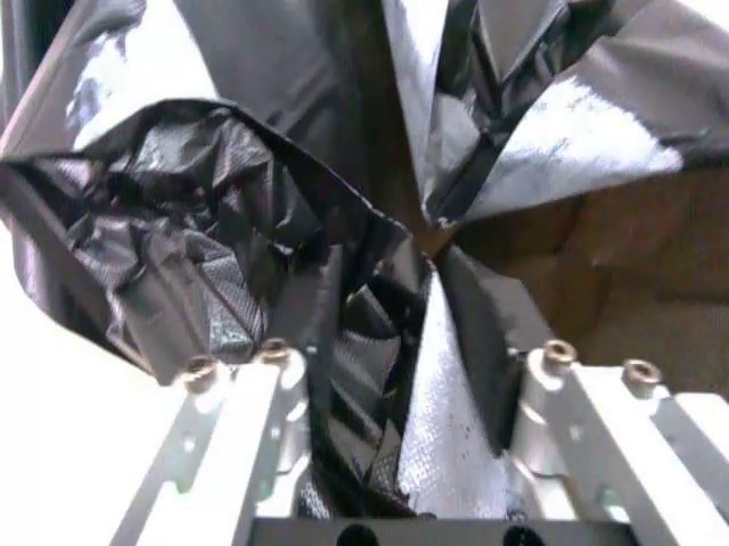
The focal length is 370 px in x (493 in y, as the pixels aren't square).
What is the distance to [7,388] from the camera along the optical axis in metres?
0.226

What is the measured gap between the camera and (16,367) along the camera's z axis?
22.5 centimetres

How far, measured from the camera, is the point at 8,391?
0.745ft
